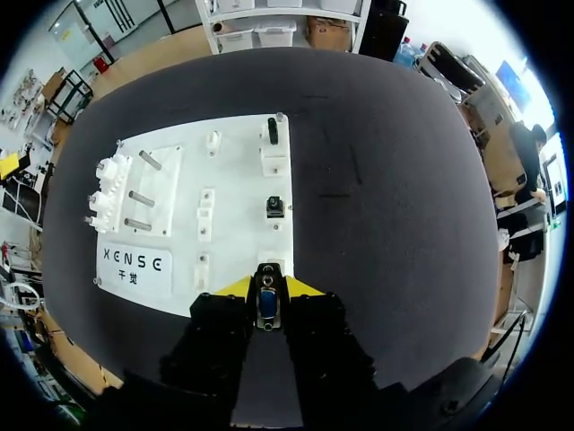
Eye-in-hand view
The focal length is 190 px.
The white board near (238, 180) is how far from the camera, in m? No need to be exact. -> Maybe 0.21 meters.
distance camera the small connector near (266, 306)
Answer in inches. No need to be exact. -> It's about 4 inches away.
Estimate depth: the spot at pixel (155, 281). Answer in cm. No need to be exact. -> 18 centimeters.
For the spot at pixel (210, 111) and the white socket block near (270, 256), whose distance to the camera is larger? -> Farther: the spot at pixel (210, 111)
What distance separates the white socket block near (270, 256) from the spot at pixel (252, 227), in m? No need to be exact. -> Straight line: 0.03 meters.
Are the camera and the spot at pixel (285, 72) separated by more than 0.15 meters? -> yes
